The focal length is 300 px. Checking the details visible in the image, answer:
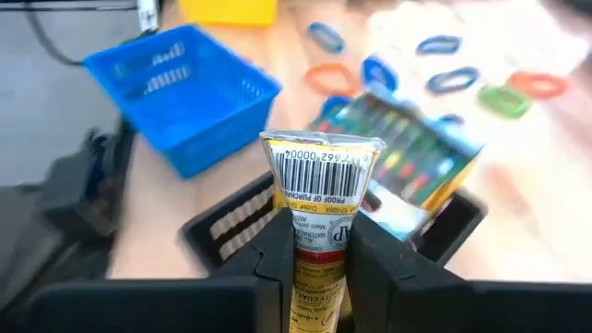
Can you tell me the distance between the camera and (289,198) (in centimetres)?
8.9

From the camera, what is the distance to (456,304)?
0.04 metres

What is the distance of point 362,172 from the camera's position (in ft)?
0.28

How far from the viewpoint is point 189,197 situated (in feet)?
0.82

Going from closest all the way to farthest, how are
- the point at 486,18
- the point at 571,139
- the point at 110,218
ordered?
1. the point at 110,218
2. the point at 571,139
3. the point at 486,18

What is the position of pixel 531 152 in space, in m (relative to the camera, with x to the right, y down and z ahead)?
(0.240, -0.016, 0.300)

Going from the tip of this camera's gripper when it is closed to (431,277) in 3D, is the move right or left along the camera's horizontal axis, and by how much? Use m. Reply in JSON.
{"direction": "right", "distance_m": 0.017}

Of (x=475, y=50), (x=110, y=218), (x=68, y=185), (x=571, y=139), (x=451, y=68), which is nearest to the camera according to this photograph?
(x=68, y=185)

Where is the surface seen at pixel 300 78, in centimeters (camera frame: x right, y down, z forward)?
(0.8, -10.9, 36.4)

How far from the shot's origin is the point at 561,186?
27.3cm

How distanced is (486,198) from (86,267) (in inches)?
12.61

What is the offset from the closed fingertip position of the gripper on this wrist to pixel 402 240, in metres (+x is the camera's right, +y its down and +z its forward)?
(0.037, 0.013, 0.022)

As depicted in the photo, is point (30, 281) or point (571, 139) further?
point (571, 139)

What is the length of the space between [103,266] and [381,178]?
200mm

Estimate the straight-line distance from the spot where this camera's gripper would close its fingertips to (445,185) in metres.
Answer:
0.07

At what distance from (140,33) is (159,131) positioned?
29.1 cm

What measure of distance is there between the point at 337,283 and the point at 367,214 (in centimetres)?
4.8

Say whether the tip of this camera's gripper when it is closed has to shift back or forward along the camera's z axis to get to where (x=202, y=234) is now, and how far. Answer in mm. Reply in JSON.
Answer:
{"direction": "forward", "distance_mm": 68}

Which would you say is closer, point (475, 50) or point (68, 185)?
point (68, 185)

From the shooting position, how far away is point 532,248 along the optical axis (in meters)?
0.23

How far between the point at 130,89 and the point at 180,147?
0.14m

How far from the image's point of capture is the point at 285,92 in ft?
1.13

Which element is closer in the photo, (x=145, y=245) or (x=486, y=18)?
(x=145, y=245)

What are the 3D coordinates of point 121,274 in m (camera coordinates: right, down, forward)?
(-0.120, 0.074, 0.208)

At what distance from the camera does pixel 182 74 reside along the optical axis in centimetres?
34.0

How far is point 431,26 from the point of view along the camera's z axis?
47.3 centimetres

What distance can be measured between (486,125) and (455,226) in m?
0.20
